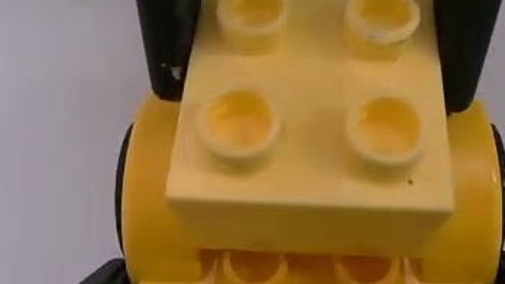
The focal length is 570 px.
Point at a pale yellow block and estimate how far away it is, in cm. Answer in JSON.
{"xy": [307, 112], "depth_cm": 7.0}
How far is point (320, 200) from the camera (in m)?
0.064
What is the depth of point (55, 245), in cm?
10.9
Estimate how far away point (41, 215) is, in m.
0.112
